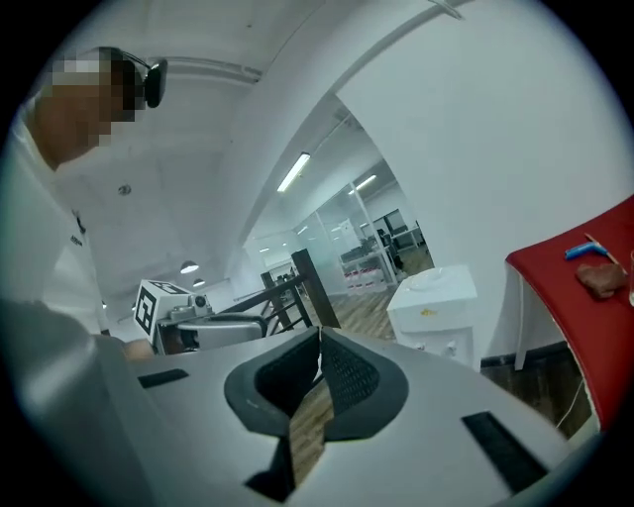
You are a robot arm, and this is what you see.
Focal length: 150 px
does the spot at (310, 214) sit closer to the lens than the spot at (383, 245) does
Answer yes or no.
No
What depth does the camera see the spot at (392, 143) at? A rough figure will do.
2 feet
Estimate the extra distance from the camera to the spot at (275, 256) compared with the spot at (277, 184). A rough figure will do.
9 feet
Which is farther out, the spot at (254, 258) or the spot at (199, 274)?
The spot at (199, 274)
